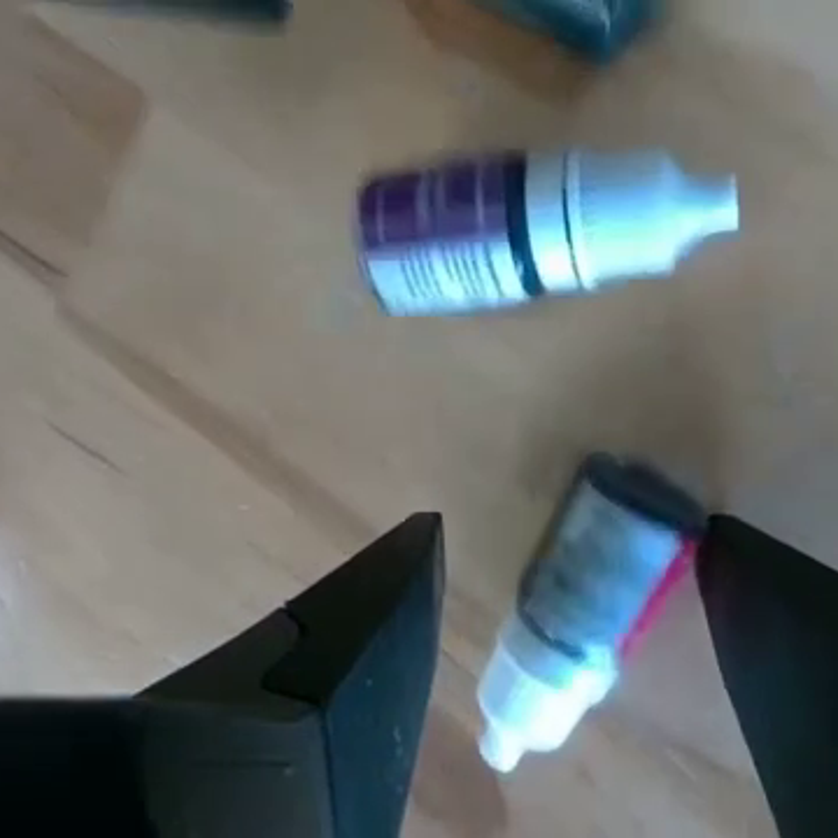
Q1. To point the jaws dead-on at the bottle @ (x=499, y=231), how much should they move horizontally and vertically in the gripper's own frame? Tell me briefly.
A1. 13mm to the left and 47mm up.

